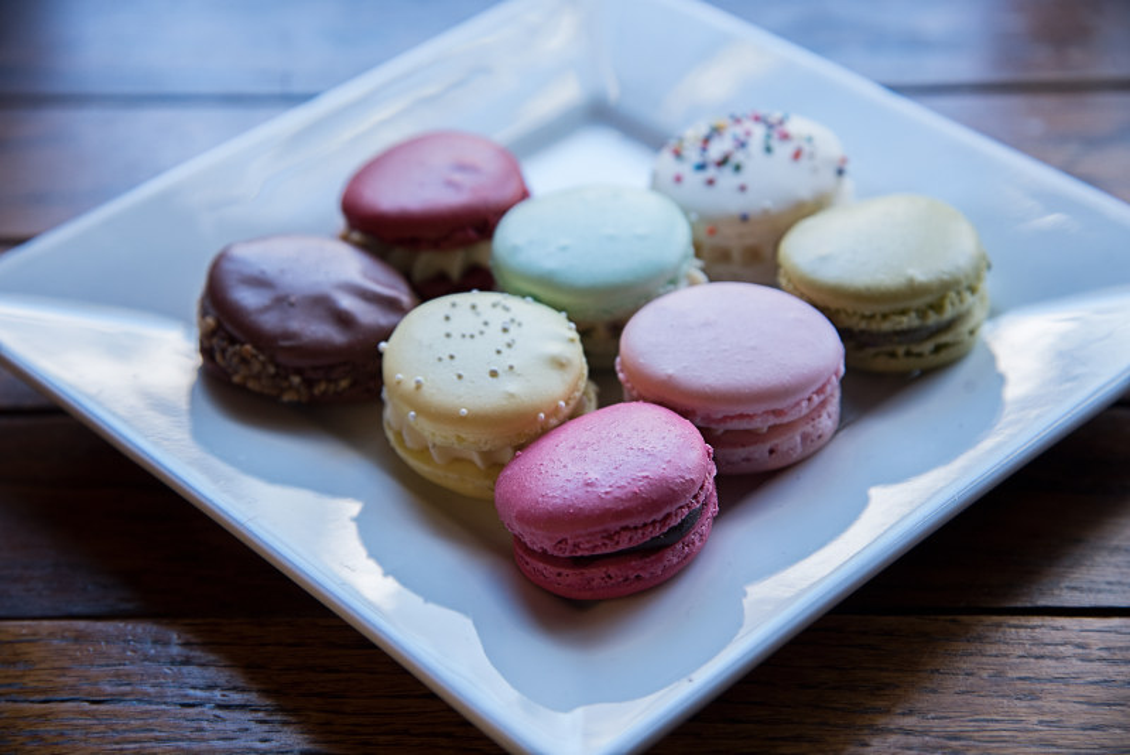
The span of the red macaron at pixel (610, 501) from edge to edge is 40 millimeters.
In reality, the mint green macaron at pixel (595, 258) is 45 millimeters wide.
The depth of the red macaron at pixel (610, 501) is 355 millimeters.
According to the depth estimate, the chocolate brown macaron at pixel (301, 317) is 405 millimeters from the camera.
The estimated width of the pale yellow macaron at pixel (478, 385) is 43 millimeters.
